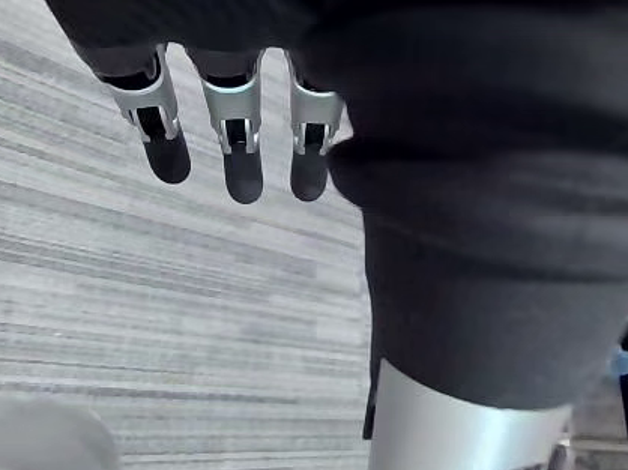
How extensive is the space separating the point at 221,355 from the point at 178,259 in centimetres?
15.3

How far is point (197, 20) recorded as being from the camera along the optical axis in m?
0.073

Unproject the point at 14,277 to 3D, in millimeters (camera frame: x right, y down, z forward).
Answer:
(-354, 50, 543)

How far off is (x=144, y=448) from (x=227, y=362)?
15.1 cm

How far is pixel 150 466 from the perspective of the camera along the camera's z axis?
1.856ft

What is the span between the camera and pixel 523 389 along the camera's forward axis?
59 millimetres

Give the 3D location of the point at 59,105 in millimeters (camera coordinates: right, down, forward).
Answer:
(-337, -170, 616)

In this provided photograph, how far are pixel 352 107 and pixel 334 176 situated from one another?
0.010 metres

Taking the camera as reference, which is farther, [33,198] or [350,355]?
[350,355]

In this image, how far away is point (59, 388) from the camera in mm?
538

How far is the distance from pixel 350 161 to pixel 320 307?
72.9 centimetres

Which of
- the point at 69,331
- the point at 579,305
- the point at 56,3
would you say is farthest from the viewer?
the point at 69,331

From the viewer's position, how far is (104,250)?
604 millimetres

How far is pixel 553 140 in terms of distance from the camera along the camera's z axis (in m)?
0.048

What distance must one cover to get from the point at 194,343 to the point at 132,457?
15.8cm

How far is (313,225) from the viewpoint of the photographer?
0.814m

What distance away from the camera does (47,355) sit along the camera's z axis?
541 millimetres

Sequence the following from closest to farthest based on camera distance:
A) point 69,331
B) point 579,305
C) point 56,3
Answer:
point 579,305 → point 56,3 → point 69,331

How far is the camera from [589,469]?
1161 millimetres

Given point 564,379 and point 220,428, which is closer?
point 564,379

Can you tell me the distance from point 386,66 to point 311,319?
728mm

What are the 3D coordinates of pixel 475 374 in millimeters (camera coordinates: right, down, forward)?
(22, 19, 60)

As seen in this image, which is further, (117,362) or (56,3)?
(117,362)
